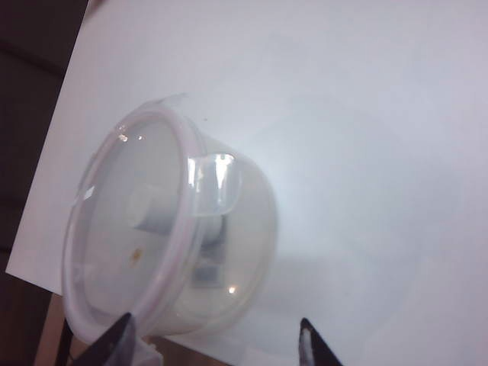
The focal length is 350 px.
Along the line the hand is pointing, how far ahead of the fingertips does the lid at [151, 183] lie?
approx. 5.6 in
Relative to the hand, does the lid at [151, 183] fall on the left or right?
left
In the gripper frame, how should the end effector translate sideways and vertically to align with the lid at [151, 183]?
left 2.4 in and down 1.8 in
